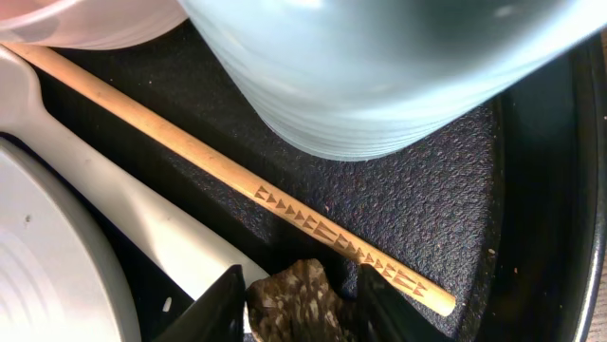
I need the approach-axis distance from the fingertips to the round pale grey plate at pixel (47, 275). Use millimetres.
14 mm
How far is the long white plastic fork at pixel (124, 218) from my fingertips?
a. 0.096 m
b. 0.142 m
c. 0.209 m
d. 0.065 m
d
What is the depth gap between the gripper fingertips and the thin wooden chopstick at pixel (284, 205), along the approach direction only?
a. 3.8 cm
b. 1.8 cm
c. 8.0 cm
b
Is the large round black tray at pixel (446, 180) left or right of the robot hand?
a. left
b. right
b
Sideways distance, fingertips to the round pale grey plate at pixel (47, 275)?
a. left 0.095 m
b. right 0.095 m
a
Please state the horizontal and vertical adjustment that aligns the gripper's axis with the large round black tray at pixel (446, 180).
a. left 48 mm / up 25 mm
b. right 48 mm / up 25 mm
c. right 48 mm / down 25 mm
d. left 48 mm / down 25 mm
b
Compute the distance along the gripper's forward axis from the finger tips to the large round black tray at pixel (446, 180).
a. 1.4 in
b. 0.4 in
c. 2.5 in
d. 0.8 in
d
